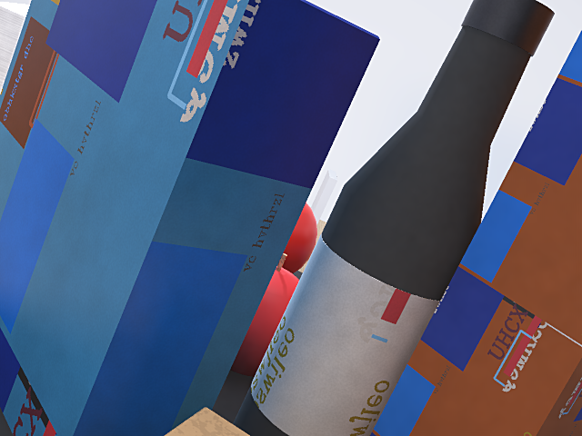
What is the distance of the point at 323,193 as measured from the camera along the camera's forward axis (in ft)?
10.92

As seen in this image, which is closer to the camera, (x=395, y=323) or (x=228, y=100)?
(x=228, y=100)

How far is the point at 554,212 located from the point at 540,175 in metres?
0.01

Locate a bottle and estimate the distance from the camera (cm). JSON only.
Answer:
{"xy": [394, 241], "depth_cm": 27.1}

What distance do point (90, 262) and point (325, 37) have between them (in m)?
0.11

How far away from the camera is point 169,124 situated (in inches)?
9.30

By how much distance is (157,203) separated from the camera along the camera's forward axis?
0.23m

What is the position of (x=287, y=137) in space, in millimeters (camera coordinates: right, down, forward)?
(-1, -27, 247)

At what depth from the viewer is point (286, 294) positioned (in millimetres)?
392

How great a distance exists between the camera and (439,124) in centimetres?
27.5

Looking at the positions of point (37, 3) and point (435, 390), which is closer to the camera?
point (435, 390)

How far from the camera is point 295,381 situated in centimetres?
29.1

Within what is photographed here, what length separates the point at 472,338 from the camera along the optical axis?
10.56 inches

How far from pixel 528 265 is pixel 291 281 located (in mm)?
171

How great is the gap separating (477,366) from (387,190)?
0.07m

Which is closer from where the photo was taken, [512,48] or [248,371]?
[512,48]

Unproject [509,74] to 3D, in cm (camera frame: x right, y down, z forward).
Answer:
(8.2, -5.4, 27.1)

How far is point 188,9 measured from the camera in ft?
0.78
